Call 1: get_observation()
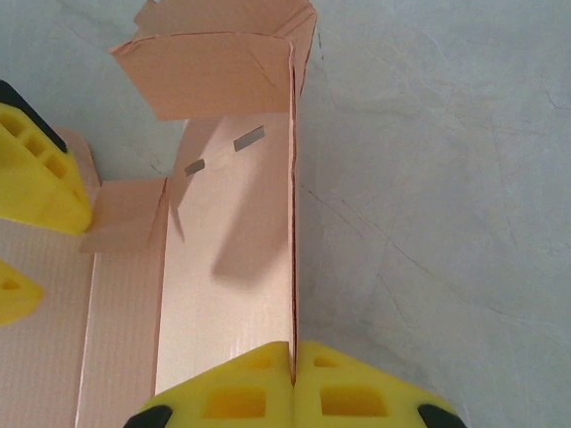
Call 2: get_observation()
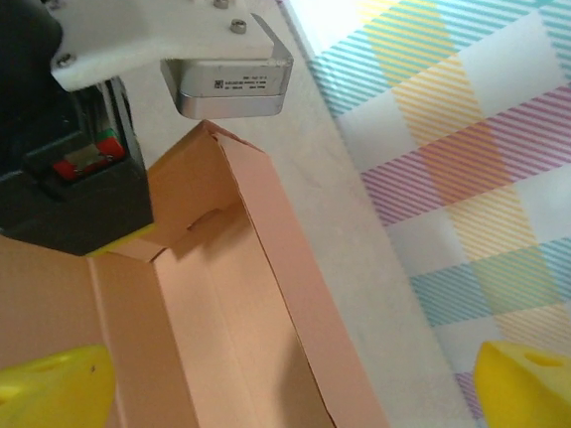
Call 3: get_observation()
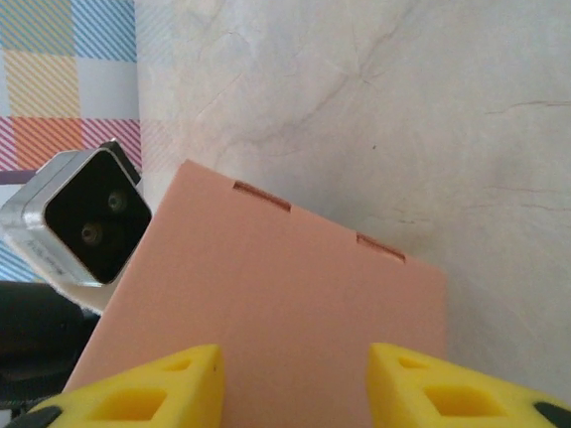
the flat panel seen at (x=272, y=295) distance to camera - 11.1 cm
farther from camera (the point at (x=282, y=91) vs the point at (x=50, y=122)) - the point at (x=50, y=122)
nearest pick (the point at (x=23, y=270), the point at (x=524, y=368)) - the point at (x=524, y=368)
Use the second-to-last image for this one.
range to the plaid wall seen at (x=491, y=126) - 47.8 cm
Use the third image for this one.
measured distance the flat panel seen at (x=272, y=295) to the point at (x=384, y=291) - 3.8 cm
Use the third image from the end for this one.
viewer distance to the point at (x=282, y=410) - 6.3 cm
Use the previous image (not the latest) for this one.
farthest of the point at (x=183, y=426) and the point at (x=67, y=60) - the point at (x=183, y=426)
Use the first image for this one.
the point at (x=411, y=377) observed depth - 17.0 cm
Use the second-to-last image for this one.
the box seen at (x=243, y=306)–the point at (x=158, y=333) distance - 5.8 cm
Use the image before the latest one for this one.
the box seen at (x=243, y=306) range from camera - 18.9 cm
